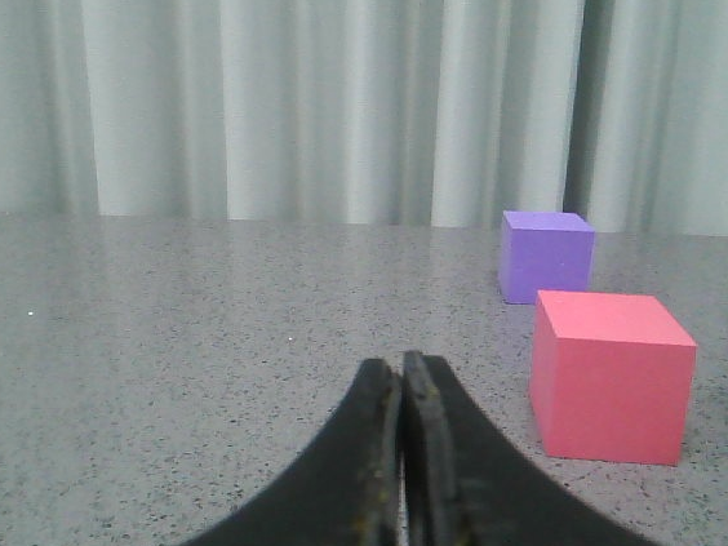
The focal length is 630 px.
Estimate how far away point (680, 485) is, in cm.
27.8
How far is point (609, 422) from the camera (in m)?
0.29
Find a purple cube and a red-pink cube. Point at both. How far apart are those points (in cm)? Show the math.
Purple cube: pixel (546, 251), depth ≈ 47.1 cm
Red-pink cube: pixel (612, 371), depth ≈ 28.1 cm
Gap across the image ≈ 5.6 cm
Depth gap = 47.1 - 28.1 = 19.0 cm
Distance = sqrt(gap across the image^2 + depth gap^2) = sqrt(5.6^2 + 19.0^2) = 19.8 cm
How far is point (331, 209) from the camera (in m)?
0.73
